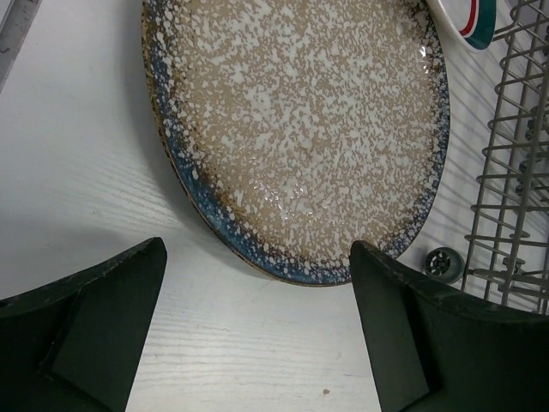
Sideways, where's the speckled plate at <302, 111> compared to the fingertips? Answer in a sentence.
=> Lining my fingers up with the speckled plate at <302, 111> takes a sideways move of 28 millimeters right.
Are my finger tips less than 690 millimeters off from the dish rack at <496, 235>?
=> yes
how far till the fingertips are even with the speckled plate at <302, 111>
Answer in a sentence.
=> Along where the gripper points, the separation between its tips and the speckled plate at <302, 111> is 118 millimeters.
